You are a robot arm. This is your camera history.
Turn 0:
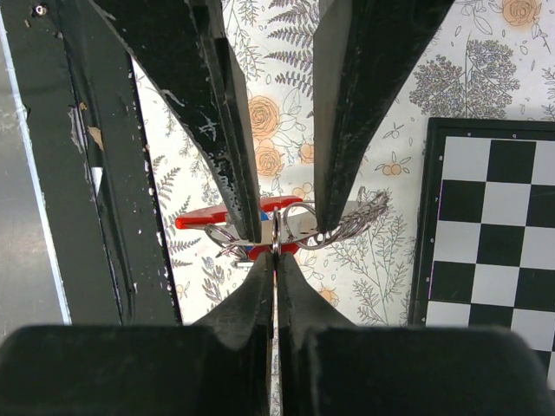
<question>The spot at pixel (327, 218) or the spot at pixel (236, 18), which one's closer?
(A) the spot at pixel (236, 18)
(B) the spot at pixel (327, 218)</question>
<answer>B</answer>
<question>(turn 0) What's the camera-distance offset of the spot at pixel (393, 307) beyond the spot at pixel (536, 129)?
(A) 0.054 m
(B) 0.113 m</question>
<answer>A</answer>
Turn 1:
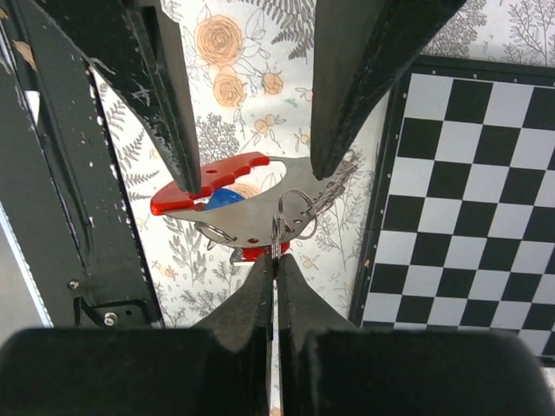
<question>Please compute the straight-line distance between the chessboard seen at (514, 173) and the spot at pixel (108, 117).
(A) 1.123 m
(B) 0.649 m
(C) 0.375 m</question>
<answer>C</answer>
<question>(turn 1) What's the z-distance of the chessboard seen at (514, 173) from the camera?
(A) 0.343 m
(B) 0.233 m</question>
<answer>A</answer>
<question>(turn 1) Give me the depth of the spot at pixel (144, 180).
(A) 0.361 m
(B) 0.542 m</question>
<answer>A</answer>
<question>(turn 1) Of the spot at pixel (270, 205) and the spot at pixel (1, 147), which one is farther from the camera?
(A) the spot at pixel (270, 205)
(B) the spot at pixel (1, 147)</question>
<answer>B</answer>
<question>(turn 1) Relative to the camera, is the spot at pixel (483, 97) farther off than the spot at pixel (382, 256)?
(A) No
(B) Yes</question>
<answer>A</answer>
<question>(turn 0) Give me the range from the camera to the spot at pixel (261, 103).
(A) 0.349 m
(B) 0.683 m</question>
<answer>A</answer>
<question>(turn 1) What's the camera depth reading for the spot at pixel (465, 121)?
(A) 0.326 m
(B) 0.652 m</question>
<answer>A</answer>
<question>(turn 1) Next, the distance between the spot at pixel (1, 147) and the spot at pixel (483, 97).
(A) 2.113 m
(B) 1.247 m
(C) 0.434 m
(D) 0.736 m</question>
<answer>C</answer>
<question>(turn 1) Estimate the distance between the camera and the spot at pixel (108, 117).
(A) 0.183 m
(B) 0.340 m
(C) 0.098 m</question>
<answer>B</answer>
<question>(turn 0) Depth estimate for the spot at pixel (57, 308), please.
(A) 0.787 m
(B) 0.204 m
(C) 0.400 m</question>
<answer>C</answer>
